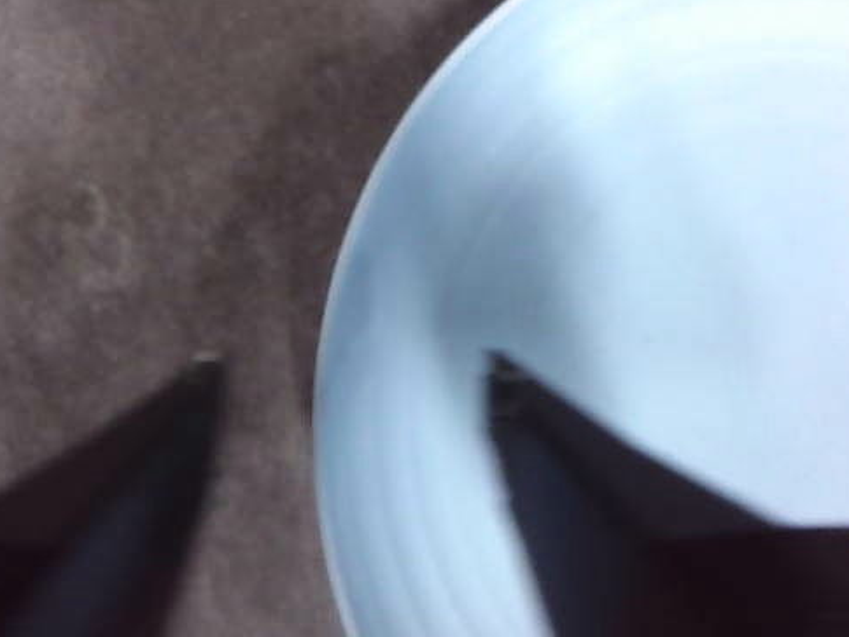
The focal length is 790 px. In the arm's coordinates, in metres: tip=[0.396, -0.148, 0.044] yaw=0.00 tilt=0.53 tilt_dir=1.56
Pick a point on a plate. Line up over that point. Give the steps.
Plate: pixel (639, 189)
Going straight down, the gripper lands at: (353, 376)
Error right in the image: about 0.059 m
Error up in the image: about 0.038 m
Image right, in the arm's axes = (cos(yaw), sin(yaw)) = (cos(0.00), sin(0.00)) = (1.000, 0.000)
Image up, in the arm's axes = (-sin(yaw), cos(yaw)) = (0.000, 1.000)
Move = error right * image right + error up * image up = 0.059 * (1.000, 0.000) + 0.038 * (0.000, 1.000) = (0.059, 0.038) m
New position = tip + move = (0.396, -0.148) + (0.059, 0.038) = (0.455, -0.110) m
Distance to move = sqrt(0.059^2 + 0.038^2) = 0.070 m
Lined up to begin with (within 0.02 m)? 0.070 >= 0.02, so no
